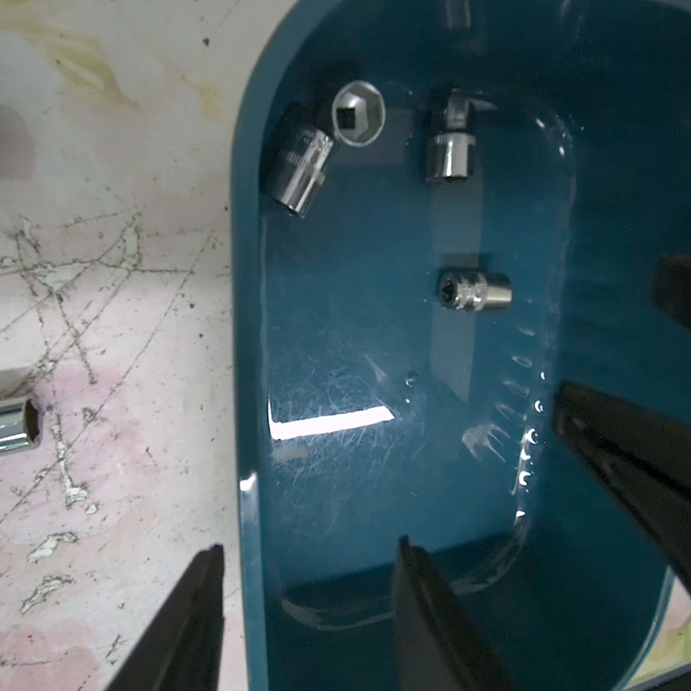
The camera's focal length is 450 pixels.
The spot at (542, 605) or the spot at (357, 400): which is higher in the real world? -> The spot at (542, 605) is higher.
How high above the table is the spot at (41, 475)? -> Its height is 0.0cm.
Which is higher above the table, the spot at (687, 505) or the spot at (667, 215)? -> It's the spot at (687, 505).
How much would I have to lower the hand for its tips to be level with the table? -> The tips are 9.3cm up.
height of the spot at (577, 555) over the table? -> It's 3.4cm up.
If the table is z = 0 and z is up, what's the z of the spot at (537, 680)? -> Its height is 5.2cm.
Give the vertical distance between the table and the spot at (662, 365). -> It's 5.2cm up.
